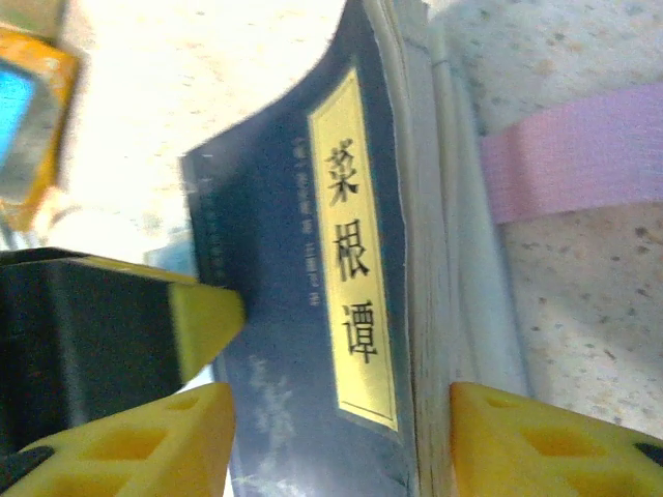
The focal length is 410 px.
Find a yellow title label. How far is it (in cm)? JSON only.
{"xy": [342, 165], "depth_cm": 11.4}
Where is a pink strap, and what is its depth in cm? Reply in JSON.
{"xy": [591, 152], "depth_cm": 10.1}
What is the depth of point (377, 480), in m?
0.117
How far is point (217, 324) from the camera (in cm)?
14.8
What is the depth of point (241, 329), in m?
0.165
